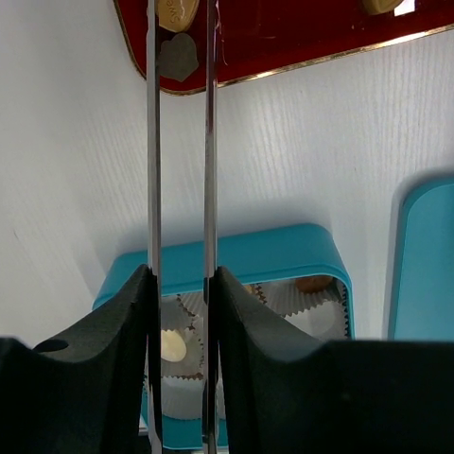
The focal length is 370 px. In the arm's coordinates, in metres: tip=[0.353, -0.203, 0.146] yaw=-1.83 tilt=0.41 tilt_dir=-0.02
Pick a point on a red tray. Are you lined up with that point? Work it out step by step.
Red tray: pixel (270, 37)
Where the gripper would land: (203, 169)
Gap right in the image ≈ 0.040 m
Gap up in the image ≈ 0.085 m
Image right, in the arm's axes = (cos(yaw), sin(yaw)) = (cos(-1.83), sin(-1.83)) = (-0.256, -0.967)
Image up, in the arm's axes = (-sin(yaw), cos(yaw)) = (0.967, -0.256)
Move = gap right · image right + gap up · image up = 0.040 · (-0.256, -0.967) + 0.085 · (0.967, -0.256) = (0.072, -0.060) m
Target = tip + move = (0.353, -0.203) + (0.072, -0.060) = (0.425, -0.263) m
Distance to move = √(0.072² + (-0.060)²) = 0.094 m
Lined up (within 0.02 m)? 0.094 ≥ 0.02, so no
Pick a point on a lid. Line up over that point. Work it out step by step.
Lid: pixel (441, 281)
Where the gripper would land: (203, 169)
Gap right in the image ≈ 0.191 m
Gap up in the image ≈ -0.086 m
Image right, in the arm's axes = (cos(yaw), sin(yaw)) = (cos(-1.83), sin(-1.83)) = (-0.256, -0.967)
Image up, in the arm's axes = (-sin(yaw), cos(yaw)) = (0.967, -0.256)
Move = gap right · image right + gap up · image up = 0.191 · (-0.256, -0.967) + (-0.086) · (0.967, -0.256) = (-0.132, -0.163) m
Target = tip + move = (0.353, -0.203) + (-0.132, -0.163) = (0.221, -0.366) m
Distance to move = √((-0.132)² + (-0.163)²) = 0.210 m
Lined up to begin with (within 0.02 m)? 0.210 ≥ 0.02, so no
